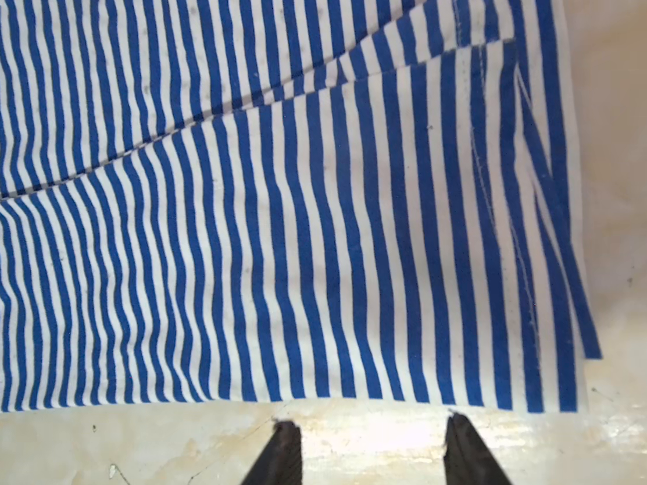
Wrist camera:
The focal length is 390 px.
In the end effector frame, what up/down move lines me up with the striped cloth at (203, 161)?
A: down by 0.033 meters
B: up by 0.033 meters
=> B
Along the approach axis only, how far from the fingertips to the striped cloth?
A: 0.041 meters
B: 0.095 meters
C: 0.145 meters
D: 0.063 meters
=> B
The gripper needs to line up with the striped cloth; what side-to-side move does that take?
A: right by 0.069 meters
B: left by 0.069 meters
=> B
